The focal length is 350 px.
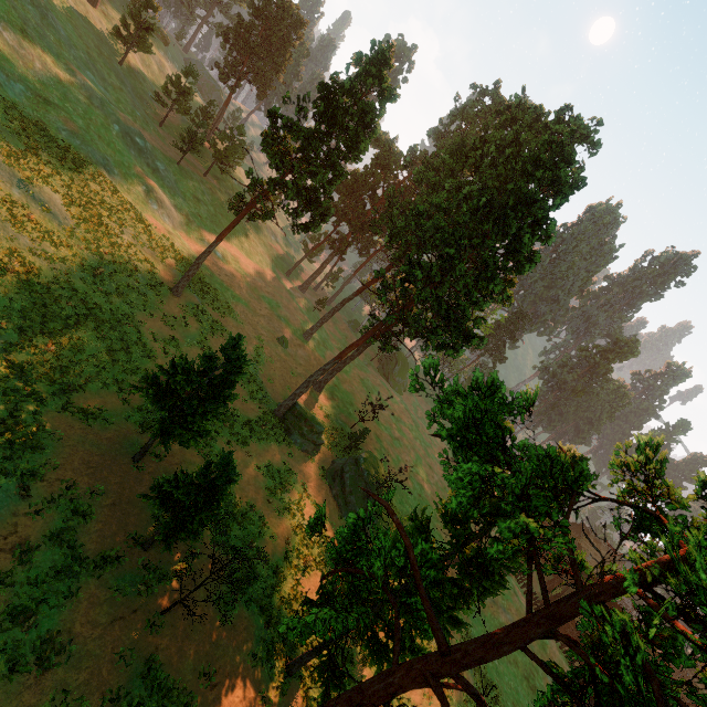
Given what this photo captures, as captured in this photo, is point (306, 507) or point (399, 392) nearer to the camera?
point (306, 507)

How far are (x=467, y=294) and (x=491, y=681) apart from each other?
1205 inches

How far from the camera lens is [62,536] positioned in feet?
44.7

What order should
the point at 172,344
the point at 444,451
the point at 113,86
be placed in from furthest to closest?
the point at 113,86 > the point at 172,344 > the point at 444,451

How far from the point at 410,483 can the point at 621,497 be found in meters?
37.3

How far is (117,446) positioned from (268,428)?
12.7m

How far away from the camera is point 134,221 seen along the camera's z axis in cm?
3052

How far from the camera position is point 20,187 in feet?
71.9

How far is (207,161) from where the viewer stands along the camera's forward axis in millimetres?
54219

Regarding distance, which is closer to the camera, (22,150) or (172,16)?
(22,150)

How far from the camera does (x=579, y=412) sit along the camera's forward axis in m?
77.8

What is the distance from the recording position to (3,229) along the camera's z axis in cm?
1970

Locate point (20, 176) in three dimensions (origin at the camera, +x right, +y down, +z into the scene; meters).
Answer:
(-20.85, -11.10, 22.12)

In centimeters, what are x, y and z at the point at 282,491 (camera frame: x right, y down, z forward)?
(-516, 995, 2558)

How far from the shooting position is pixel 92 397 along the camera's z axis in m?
19.4

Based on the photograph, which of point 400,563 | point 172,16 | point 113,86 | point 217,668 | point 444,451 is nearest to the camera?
point 444,451

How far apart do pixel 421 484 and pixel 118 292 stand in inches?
1519

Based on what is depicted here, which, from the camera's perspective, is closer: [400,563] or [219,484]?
[400,563]

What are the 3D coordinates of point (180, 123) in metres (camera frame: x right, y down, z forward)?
(-26.20, -34.90, 53.56)

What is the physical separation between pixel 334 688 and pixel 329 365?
21014mm

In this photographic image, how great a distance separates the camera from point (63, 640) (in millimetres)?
11578

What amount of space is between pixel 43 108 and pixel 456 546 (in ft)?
137

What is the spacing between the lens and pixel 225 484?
1457 centimetres
